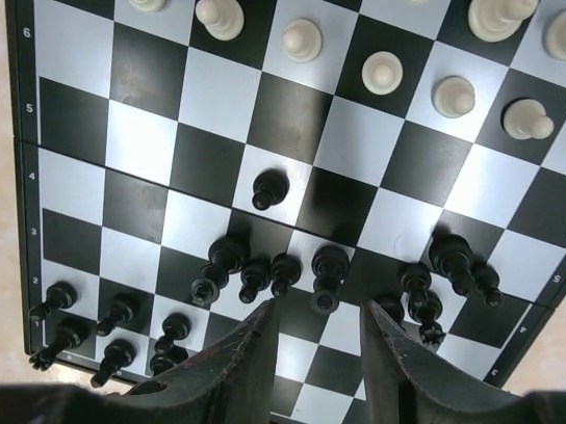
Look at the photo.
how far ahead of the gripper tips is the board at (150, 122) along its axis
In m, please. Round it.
Roughly 0.08 m
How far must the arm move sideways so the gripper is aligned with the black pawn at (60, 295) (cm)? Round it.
Left: 14 cm
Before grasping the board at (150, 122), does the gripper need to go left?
Yes
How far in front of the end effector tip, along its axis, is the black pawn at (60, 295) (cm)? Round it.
Roughly 4 cm
